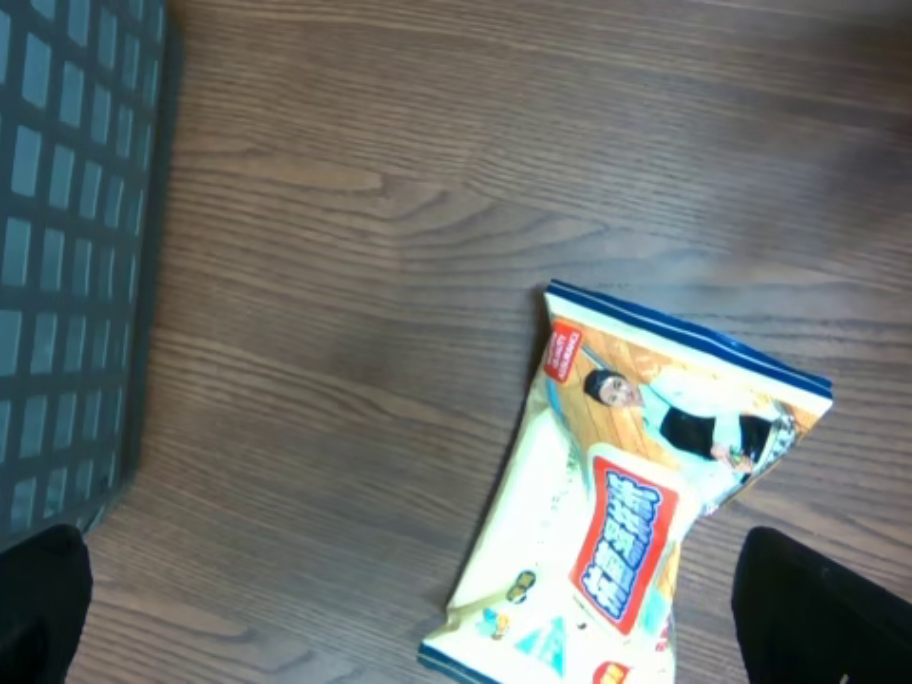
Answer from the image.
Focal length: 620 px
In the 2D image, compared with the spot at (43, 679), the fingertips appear higher.
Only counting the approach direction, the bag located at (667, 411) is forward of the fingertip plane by 18 centimetres.
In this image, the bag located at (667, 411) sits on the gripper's right.
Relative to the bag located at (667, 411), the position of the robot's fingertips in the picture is lower.
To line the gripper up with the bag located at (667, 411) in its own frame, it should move 13 centimetres to the right and 9 centimetres down.
